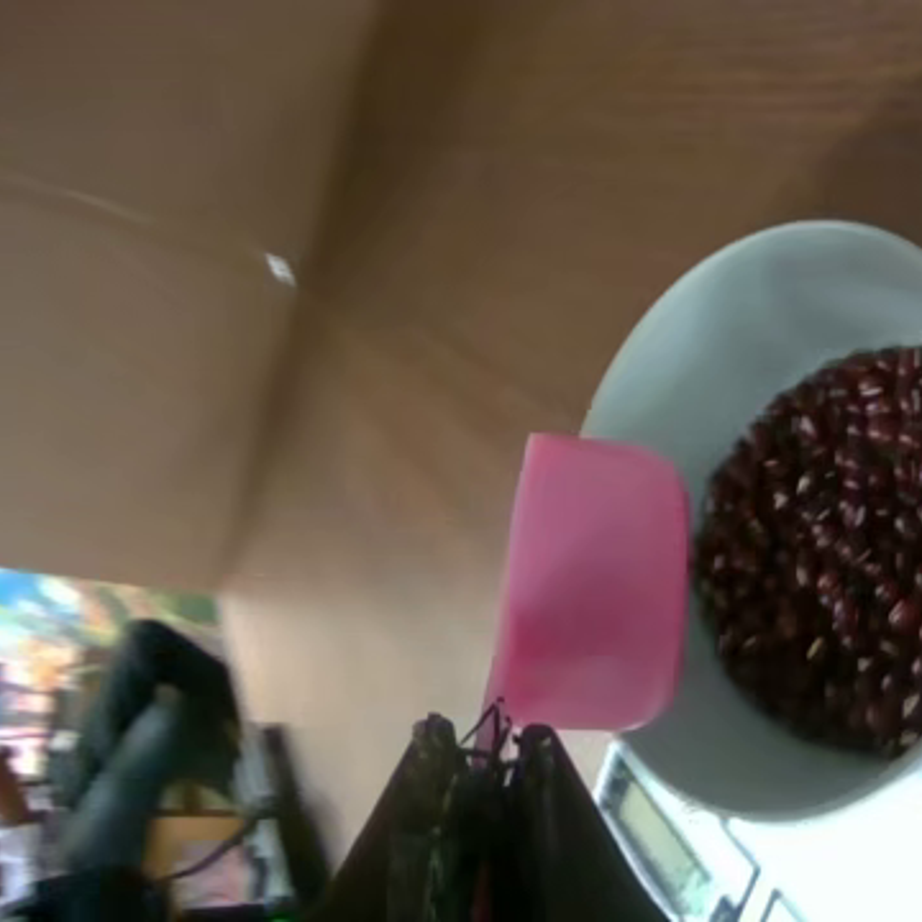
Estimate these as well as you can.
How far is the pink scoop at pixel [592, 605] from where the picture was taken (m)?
0.107 metres
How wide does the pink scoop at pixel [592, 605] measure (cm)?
2.5 centimetres
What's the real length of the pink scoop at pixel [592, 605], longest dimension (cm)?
3.9 centimetres
